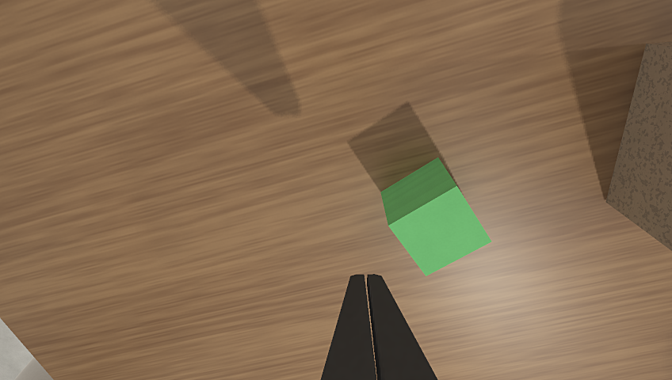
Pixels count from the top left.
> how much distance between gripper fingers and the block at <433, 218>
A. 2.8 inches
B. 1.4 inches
B. 1.4 inches
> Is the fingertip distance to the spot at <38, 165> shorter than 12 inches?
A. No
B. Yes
B. Yes
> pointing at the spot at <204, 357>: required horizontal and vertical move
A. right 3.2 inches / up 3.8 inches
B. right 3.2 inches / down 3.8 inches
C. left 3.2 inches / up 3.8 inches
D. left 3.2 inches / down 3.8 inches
D. left 3.2 inches / down 3.8 inches
